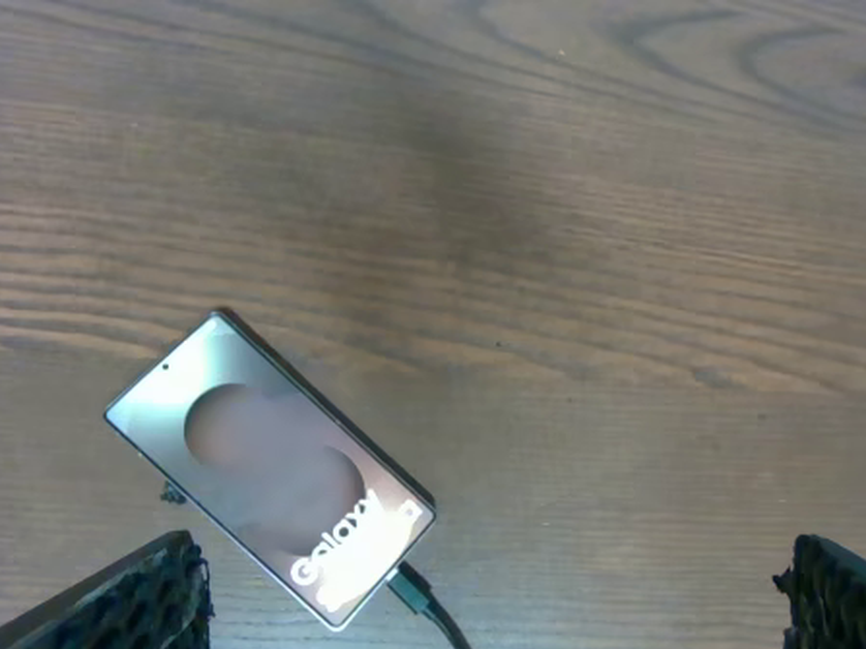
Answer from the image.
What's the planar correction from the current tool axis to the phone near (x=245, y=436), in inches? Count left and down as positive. [5.6, 4.5]
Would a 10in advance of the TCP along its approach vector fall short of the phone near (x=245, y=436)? no
